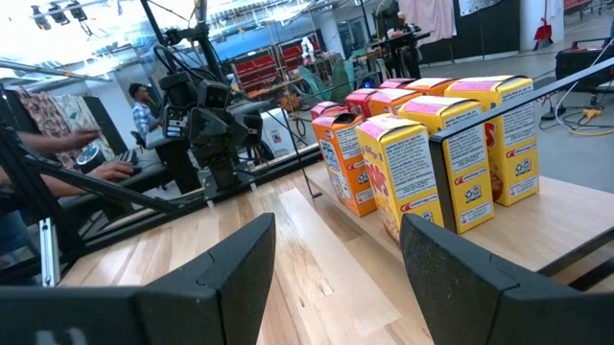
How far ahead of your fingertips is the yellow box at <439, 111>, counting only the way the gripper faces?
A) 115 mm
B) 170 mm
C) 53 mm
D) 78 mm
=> B) 170 mm
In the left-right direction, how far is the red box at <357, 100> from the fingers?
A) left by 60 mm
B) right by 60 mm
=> B) right by 60 mm
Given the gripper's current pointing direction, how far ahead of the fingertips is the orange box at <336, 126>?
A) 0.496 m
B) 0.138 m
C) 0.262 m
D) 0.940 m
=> C) 0.262 m
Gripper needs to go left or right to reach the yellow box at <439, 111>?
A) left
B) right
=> B) right
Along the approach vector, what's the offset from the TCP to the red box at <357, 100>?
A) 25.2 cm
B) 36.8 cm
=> B) 36.8 cm
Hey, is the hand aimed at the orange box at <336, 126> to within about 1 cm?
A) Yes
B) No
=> B) No
